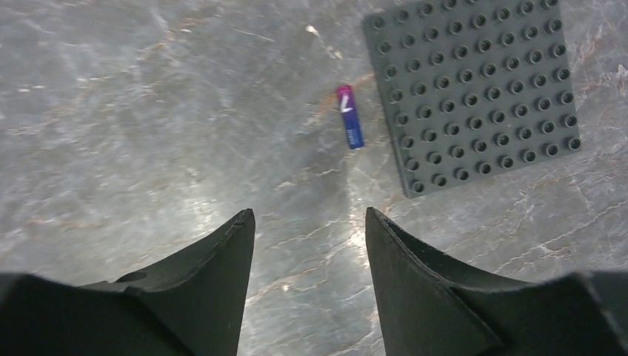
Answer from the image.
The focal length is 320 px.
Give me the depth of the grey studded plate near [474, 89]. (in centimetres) It's about 21.8 centimetres away.
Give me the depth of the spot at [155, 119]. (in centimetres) It's about 22.4 centimetres away.
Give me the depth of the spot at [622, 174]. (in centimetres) It's about 23.7 centimetres away.
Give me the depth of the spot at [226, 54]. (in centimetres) It's about 22.0 centimetres away.
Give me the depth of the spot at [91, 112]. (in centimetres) It's about 22.2 centimetres away.
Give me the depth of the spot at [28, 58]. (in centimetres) It's about 21.7 centimetres away.
